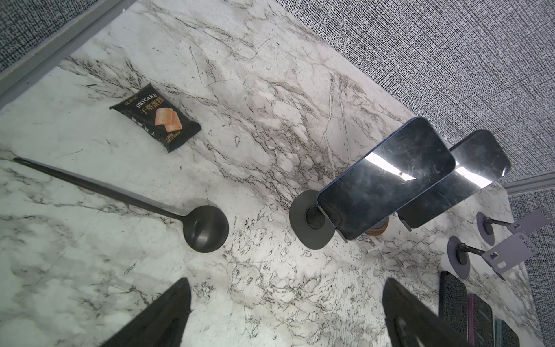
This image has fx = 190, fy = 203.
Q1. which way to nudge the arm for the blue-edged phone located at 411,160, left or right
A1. Right.

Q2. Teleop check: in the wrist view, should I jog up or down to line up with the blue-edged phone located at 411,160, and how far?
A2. 0.8 cm up.

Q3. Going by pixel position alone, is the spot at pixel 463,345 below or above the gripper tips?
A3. Below.

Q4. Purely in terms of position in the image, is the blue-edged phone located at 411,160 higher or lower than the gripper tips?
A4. Higher.

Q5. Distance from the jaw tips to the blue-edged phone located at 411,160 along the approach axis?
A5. About 13.2 cm.

